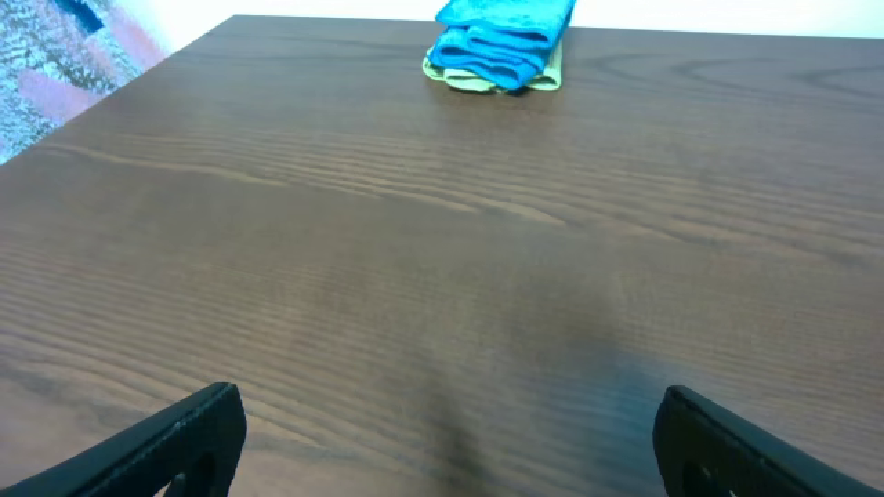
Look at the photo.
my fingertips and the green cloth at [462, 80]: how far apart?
39.5 cm
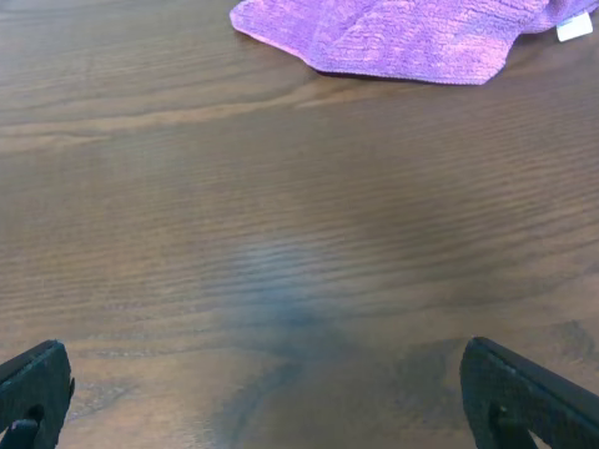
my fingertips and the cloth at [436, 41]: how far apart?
27.9 cm
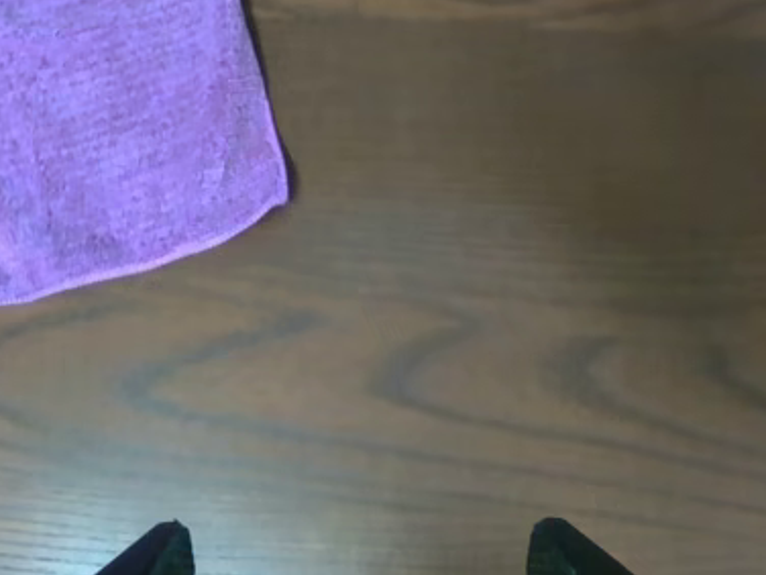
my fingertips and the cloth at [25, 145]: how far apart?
37.7 cm
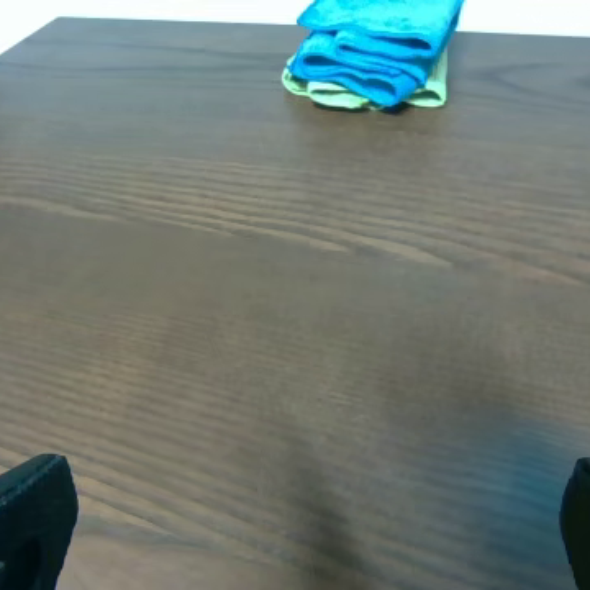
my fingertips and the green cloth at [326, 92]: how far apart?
39.6 cm
